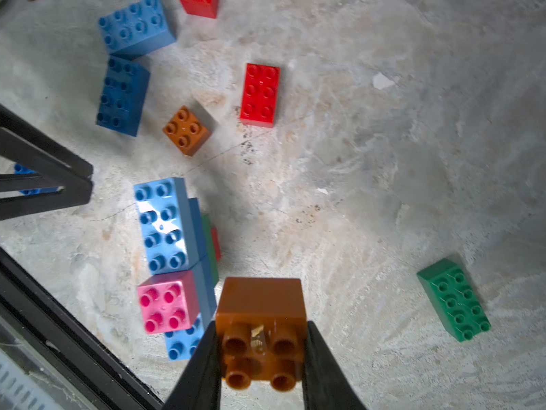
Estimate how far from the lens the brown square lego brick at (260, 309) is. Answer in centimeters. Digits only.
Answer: 7.8
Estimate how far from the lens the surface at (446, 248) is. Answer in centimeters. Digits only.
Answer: 24.7
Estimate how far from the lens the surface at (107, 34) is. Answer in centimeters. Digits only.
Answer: 20.3
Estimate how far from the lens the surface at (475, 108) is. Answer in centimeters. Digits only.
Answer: 23.6
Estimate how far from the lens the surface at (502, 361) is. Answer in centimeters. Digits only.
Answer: 25.8
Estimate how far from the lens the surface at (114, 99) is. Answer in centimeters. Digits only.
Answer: 21.0
